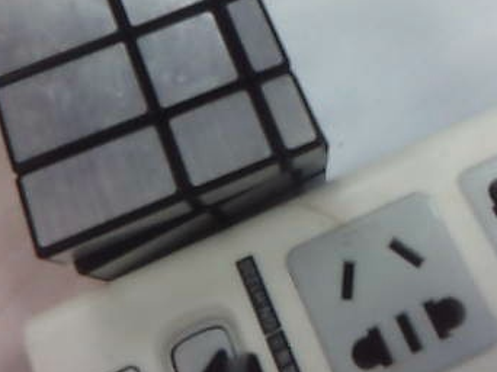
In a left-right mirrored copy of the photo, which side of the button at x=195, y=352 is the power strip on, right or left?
left
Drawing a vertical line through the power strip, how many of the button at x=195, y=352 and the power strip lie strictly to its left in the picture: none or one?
one
